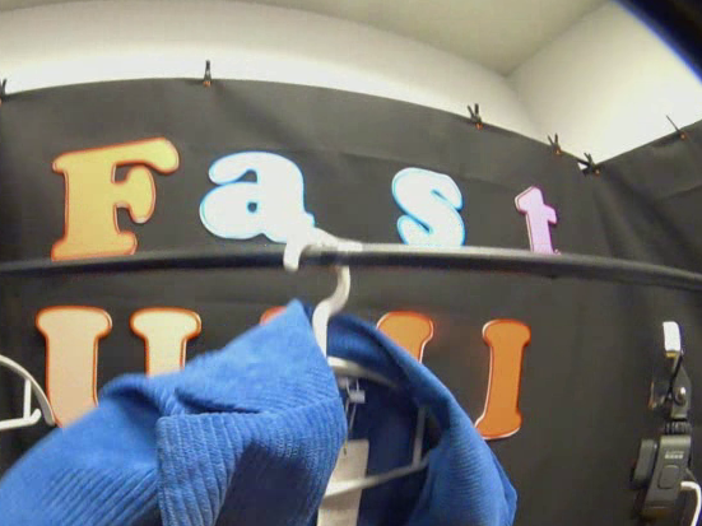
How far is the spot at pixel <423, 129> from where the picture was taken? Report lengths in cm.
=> 103.5 cm
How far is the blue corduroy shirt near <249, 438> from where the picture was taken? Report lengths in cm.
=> 11.7 cm
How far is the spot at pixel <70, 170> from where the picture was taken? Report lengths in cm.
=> 67.1 cm
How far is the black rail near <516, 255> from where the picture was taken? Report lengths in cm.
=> 28.3 cm
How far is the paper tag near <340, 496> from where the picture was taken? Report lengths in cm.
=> 24.6 cm
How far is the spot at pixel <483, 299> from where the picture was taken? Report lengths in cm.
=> 91.2 cm
